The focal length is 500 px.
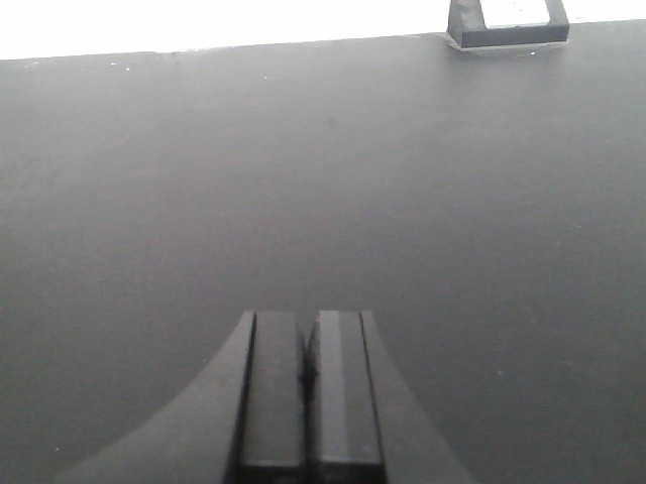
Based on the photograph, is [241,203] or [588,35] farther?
[588,35]

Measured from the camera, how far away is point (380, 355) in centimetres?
9.8

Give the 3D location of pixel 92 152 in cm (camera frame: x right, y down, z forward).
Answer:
(-22.4, -6.9, 51.3)

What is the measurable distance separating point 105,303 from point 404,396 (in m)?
0.281

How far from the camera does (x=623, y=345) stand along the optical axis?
0.271m

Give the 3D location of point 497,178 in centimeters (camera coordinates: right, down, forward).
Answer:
(15.7, -3.5, 42.4)

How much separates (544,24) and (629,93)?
0.196 m

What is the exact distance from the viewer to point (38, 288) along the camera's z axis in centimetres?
33.8

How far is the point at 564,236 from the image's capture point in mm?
353

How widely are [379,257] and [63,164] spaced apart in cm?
33.6

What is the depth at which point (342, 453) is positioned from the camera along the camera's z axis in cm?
7.3

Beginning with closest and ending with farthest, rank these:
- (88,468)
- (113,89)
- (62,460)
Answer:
(88,468) → (62,460) → (113,89)

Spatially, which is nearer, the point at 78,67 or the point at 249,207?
the point at 249,207

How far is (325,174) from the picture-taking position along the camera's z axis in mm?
450

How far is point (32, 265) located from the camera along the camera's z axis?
361 millimetres

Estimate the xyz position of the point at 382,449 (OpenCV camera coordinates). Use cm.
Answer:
(1.0, 3.3, 7.2)

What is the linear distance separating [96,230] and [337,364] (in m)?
0.348

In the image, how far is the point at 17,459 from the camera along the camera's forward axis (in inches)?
9.26

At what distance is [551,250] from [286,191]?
8.29 inches

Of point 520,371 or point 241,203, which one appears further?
point 241,203

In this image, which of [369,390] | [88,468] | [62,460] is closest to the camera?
[88,468]

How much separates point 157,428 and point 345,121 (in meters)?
0.495

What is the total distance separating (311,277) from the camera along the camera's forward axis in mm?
332
